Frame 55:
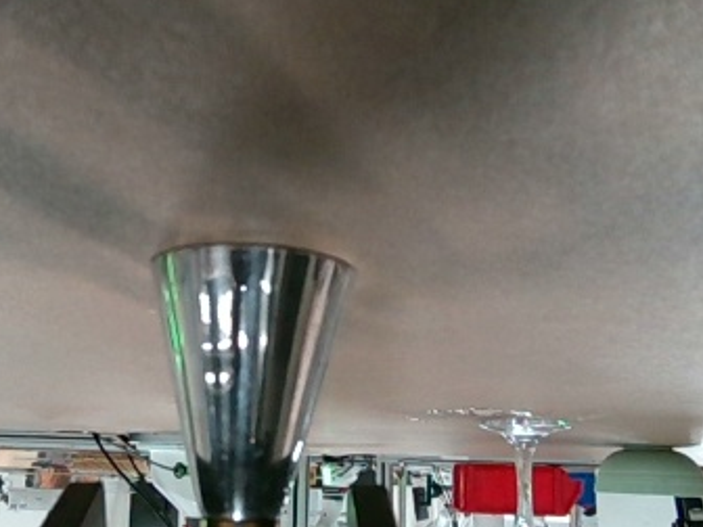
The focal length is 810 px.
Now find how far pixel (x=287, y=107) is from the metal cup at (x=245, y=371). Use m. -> 0.072
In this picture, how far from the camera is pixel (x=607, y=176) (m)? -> 0.108
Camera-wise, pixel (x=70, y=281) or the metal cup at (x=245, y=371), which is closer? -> metal cup at (x=245, y=371)
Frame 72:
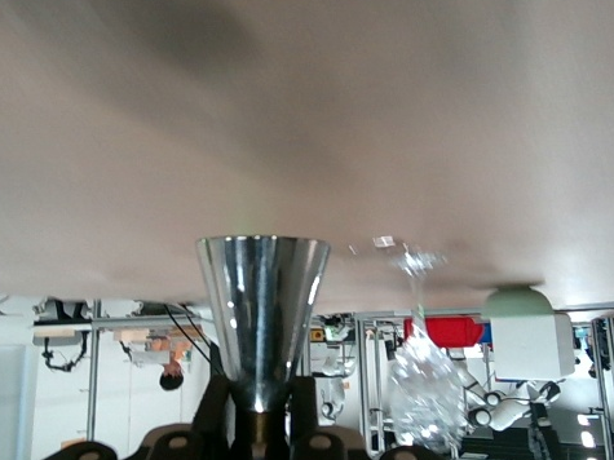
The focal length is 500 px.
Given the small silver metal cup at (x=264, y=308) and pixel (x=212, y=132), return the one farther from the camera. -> pixel (x=212, y=132)
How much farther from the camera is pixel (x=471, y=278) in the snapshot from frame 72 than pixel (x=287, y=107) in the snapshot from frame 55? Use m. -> 0.690
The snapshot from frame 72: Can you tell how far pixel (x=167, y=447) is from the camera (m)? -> 0.115
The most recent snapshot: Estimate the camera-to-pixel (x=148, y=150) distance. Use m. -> 0.215
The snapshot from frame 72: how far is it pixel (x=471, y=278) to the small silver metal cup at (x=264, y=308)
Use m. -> 0.701
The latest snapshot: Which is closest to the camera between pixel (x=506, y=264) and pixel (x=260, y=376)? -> pixel (x=260, y=376)
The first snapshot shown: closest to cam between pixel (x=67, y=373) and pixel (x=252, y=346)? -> pixel (x=252, y=346)
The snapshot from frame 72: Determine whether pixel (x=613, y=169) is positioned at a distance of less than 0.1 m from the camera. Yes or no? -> No.
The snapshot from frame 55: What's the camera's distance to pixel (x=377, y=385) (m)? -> 0.371
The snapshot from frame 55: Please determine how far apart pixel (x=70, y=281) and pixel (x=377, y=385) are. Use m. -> 0.218
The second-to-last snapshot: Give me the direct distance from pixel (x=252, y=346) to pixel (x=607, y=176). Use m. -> 0.070
